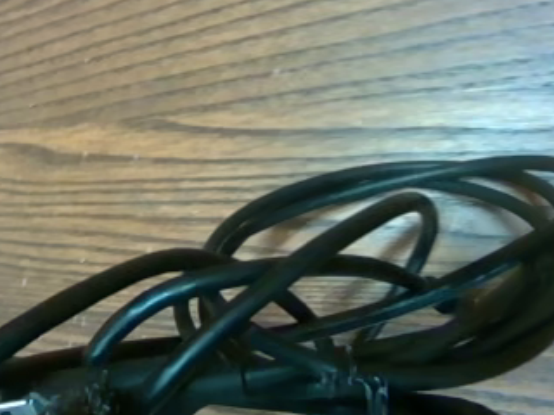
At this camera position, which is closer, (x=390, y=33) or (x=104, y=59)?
(x=390, y=33)

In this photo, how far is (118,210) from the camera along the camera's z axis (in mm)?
213

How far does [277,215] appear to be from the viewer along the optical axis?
0.185m

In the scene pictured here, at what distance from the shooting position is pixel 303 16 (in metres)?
0.195

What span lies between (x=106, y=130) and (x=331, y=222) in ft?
0.320

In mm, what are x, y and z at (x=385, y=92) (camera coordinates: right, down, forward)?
(35, -37, 184)

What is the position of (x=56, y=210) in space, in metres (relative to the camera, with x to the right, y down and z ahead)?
(-0.090, 0.001, 0.223)

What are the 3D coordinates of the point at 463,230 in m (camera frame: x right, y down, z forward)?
(0.056, 0.007, 0.173)

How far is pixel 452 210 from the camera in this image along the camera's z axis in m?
0.174

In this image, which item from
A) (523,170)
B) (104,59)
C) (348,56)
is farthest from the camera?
(104,59)

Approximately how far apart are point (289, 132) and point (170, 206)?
52 mm

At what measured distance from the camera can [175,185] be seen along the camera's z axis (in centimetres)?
20.6

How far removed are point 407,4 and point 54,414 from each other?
0.527 ft

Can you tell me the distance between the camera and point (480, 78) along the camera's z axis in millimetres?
175

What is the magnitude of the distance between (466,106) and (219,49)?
89 millimetres

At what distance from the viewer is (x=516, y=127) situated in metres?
0.170

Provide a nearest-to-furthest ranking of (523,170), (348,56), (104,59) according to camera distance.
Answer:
(523,170), (348,56), (104,59)

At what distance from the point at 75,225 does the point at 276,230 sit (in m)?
0.085

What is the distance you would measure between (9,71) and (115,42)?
5.5 centimetres

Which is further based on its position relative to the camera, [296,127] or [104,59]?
[104,59]

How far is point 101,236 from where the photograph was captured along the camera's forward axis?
215 millimetres

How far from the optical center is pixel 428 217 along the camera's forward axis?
0.171m

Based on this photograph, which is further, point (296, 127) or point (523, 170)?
point (296, 127)
